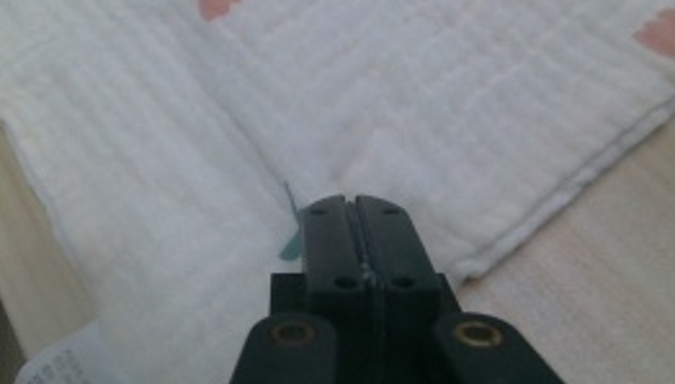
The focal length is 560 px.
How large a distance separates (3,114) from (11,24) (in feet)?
0.103

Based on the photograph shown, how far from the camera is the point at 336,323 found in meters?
0.075

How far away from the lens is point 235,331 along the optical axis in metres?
0.091

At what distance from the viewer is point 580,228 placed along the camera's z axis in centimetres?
11.0

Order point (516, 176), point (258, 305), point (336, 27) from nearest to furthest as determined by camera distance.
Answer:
point (258, 305) → point (516, 176) → point (336, 27)

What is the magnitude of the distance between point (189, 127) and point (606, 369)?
0.099 meters

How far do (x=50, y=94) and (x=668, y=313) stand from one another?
148 mm

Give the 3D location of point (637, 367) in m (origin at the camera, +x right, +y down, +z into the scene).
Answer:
(0.052, 0.030, 0.099)

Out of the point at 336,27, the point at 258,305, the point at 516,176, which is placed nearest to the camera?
the point at 258,305

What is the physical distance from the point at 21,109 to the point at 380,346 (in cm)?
11.8

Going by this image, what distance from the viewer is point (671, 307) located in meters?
0.102

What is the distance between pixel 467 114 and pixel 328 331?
0.228 ft

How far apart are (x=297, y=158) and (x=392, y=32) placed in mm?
48

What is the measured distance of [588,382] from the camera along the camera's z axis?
0.326ft

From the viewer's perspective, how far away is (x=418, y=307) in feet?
0.245

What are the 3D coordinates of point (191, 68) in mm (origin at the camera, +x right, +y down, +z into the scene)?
(-36, -31, 139)

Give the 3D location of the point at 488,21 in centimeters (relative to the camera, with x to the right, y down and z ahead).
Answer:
(3.4, -3.9, 13.2)

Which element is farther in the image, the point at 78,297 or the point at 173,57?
the point at 173,57

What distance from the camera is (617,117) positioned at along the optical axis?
0.388 feet

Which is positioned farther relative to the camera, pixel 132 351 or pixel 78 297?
pixel 78 297

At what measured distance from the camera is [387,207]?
9.4cm

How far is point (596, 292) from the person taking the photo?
0.105 m

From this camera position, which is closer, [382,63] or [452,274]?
[452,274]
